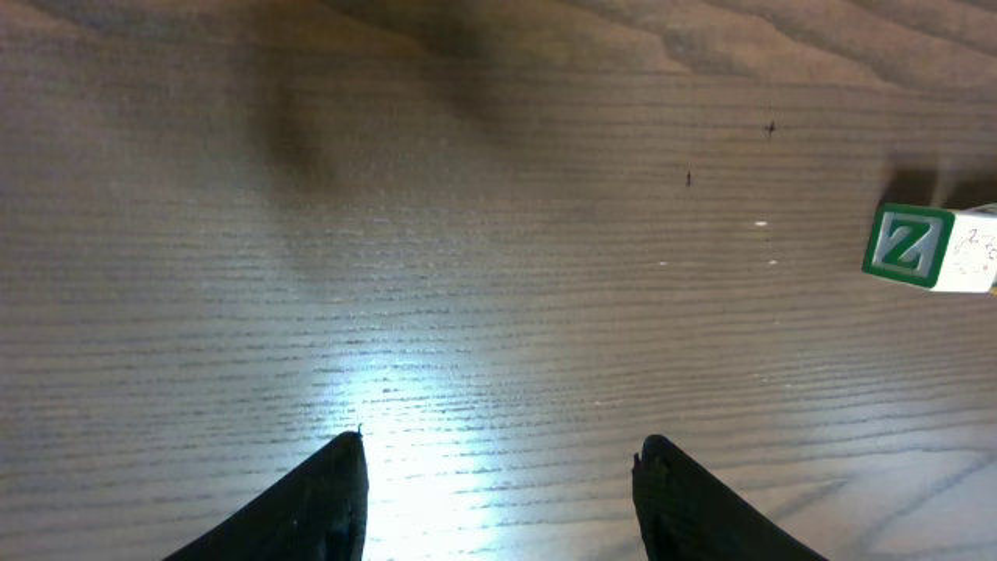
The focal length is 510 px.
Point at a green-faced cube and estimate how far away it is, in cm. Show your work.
Location: (932, 243)
Edges: (928, 288), (933, 209)
Size in pixels = √((933 − 928)² + (288 − 209)²) = 79 px
Actual size ≈ 3.0 cm
Distance = focal length × actual size ÷ size in pixels = 510 × 3.0 ÷ 79 = 19.4 cm
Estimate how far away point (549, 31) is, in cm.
15.7
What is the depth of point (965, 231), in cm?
18.4
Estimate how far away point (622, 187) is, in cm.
17.6
